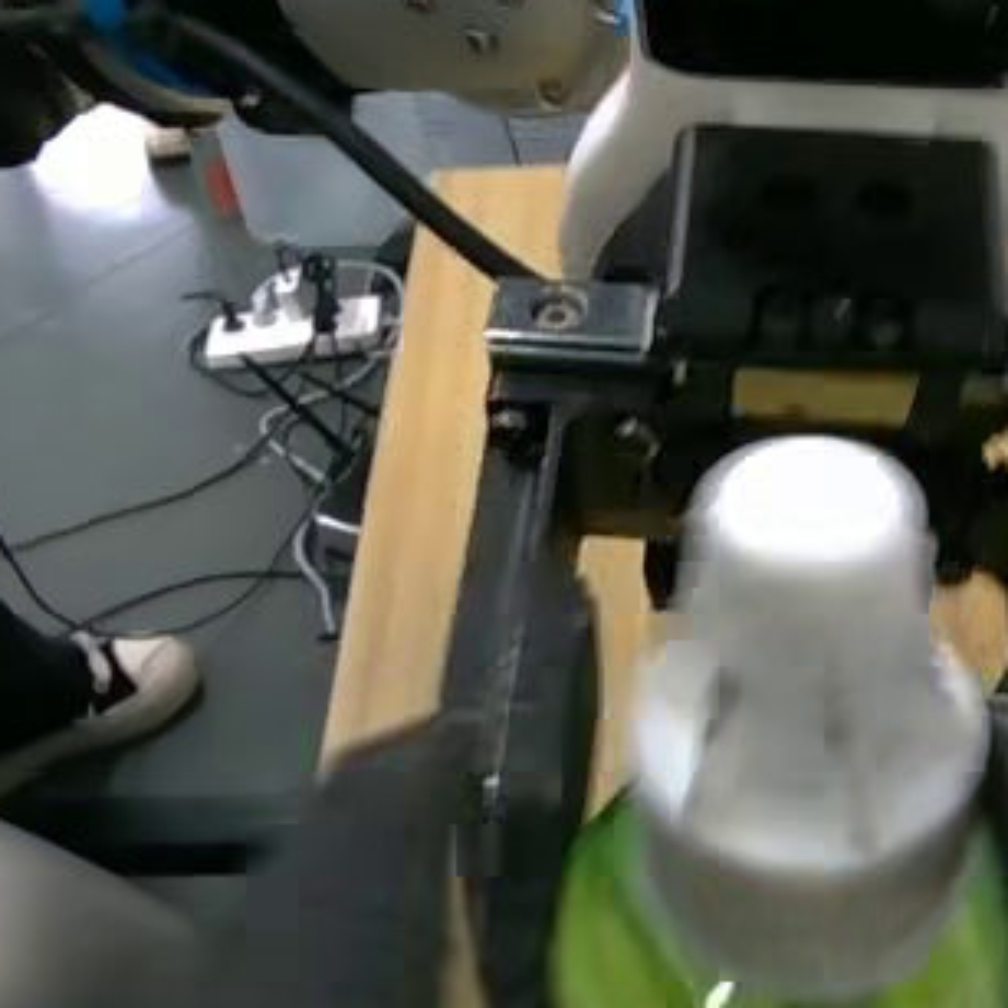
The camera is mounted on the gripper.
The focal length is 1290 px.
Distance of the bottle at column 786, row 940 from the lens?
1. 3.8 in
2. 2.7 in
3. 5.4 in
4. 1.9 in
1
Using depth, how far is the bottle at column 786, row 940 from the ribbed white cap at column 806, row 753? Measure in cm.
1.5 cm
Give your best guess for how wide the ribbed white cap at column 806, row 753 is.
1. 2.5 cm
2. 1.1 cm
1
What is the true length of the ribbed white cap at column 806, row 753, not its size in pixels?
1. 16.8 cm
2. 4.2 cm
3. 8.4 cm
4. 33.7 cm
2
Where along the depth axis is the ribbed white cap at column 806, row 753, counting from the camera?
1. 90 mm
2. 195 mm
1
